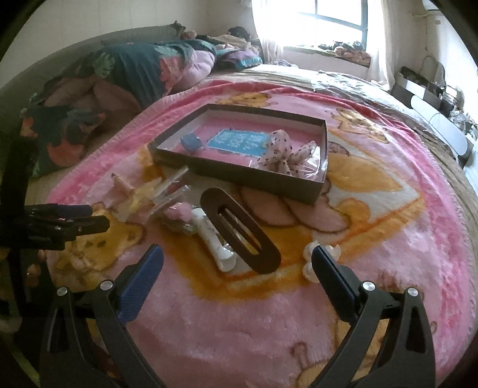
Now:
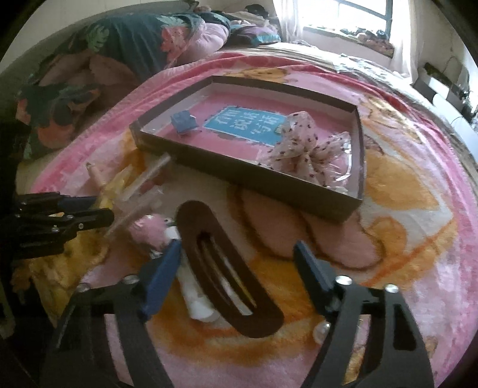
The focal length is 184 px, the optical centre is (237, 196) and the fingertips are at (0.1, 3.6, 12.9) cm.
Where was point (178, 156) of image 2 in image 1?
[191, 167]
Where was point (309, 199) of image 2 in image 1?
[287, 188]
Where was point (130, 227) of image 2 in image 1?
[165, 211]
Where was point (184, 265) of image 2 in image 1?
[209, 228]
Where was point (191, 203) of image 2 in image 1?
[210, 189]
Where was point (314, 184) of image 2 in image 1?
[290, 176]
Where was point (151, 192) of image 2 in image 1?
[176, 192]
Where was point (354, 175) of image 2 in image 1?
[320, 171]
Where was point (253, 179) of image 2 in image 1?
[248, 178]
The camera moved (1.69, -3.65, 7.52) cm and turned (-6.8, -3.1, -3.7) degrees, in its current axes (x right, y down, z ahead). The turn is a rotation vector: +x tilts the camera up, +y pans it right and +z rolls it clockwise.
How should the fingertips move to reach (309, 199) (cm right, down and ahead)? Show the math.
In image 1: (287, 188)
Lens distortion: small
Without the rotation = (287, 188) rotated by (6.8, 3.1, 3.7) degrees = (300, 169)
Disparity in y = 169 − 199 = -30 px
Pixels from centre = 169 − 196 = -27 px
Depth = (focal length × move down − pixels from centre × move ahead) ÷ disparity = (184 × (-3.65) − (-27) × 7.52) ÷ (-30) = (-671.6 − (-203.04)) ÷ (-30) = -468.56 ÷ (-30) = 15.6 cm
Right of the camera ≈ 6.4 cm
Down from the camera ≈ 0.3 cm
From the fingertips = (right, down, depth) − fingertips = (6.4, 0.3, 15.6) − (0.1, 3.6, 12.9) = (6.3, -3.3, 2.7) cm
Between the fingers? no
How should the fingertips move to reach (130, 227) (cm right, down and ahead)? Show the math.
In image 1: (165, 211)
Lens distortion: too large to triangulate
Estimated depth ≈ 12.8 cm
Right of the camera ≈ -8.6 cm
Down from the camera ≈ 2.5 cm
From the fingertips = (right, down, depth) − fingertips = (-8.6, 2.5, 12.8) − (0.1, 3.6, 12.9) = (-8.7, -1.1, -0.1) cm
Between the fingers? no
